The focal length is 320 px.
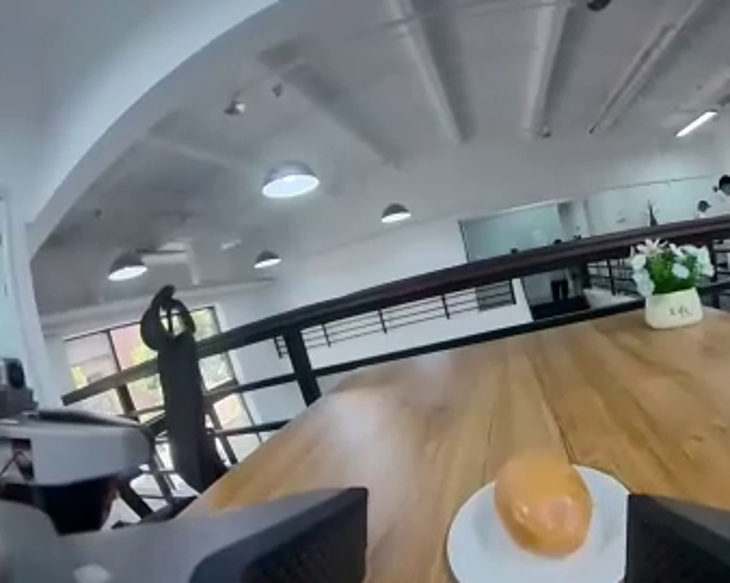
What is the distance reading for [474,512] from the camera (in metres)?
0.234

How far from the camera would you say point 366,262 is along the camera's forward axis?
22.884 feet

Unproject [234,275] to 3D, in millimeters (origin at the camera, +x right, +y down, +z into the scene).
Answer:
(-2599, -342, 6800)

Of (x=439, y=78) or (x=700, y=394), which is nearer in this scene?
(x=700, y=394)

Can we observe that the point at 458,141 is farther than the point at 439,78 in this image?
Yes

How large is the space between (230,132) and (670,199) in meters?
7.551

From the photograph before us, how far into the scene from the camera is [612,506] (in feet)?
0.545

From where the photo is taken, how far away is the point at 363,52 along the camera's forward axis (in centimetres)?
359.3

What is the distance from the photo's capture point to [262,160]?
18.139 feet

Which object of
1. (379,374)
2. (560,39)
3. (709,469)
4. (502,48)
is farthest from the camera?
(502,48)

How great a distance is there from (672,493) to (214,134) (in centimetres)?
539.6

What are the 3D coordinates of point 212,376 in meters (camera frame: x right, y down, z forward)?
(-3.416, 1.756, 7.272)

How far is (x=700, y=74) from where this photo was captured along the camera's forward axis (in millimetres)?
2694

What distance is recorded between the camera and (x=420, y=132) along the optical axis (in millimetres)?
5778

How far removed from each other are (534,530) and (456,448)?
0.702 feet

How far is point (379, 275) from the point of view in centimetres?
689.7

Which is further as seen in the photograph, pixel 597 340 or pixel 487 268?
pixel 487 268

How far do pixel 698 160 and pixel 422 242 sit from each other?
5912 millimetres

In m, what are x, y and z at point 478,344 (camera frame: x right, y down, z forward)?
(0.302, 0.143, 0.840)

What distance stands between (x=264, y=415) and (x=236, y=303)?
262.6 cm

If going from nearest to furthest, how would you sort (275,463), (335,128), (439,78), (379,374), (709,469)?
(709,469) → (275,463) → (379,374) → (439,78) → (335,128)

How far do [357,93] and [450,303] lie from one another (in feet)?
13.663

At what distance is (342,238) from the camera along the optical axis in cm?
710.3
